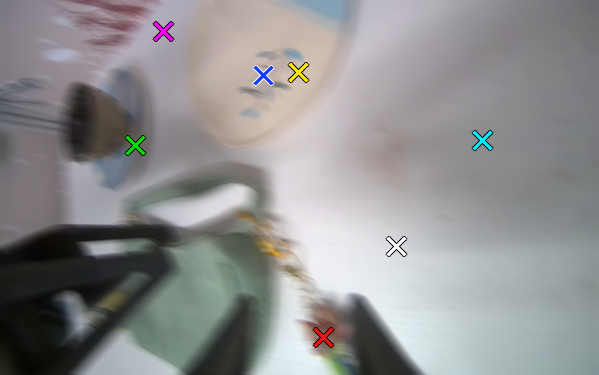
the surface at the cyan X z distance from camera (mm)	129
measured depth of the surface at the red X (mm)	158
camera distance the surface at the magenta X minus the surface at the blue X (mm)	113
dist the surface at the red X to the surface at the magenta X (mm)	428
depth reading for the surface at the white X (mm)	153
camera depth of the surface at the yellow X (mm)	187
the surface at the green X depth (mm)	345
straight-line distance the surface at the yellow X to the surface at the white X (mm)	156
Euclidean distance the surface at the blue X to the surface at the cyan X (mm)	183
